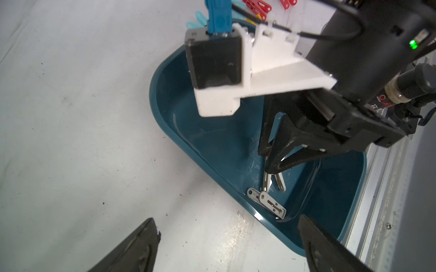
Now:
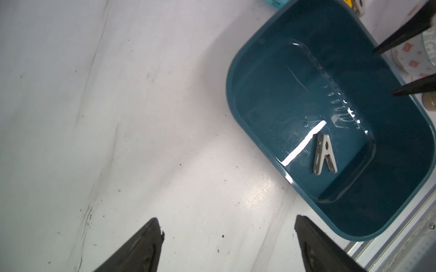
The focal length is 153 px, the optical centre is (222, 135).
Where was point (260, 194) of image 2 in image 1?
[213, 225]
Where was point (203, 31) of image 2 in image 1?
[135, 56]
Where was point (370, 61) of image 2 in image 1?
hidden
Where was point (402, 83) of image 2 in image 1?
moved
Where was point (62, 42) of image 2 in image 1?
out of view
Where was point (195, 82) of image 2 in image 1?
[126, 104]
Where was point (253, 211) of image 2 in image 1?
[206, 249]
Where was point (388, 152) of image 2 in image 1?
[330, 157]
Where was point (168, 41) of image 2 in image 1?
[94, 64]
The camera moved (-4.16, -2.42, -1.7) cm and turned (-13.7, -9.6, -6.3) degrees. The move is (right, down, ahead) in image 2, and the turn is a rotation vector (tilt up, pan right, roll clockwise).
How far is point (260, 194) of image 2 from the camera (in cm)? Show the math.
Same point in image 1: (213, 225)
Lens distortion: small, but non-square pixels can throw off triangulation
Depth by eye ≈ 21.8 cm
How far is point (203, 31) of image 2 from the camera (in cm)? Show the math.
Same point in image 1: (135, 56)
Lens distortion: small, but non-square pixels can throw off triangulation
Depth by eye ≈ 19.9 cm
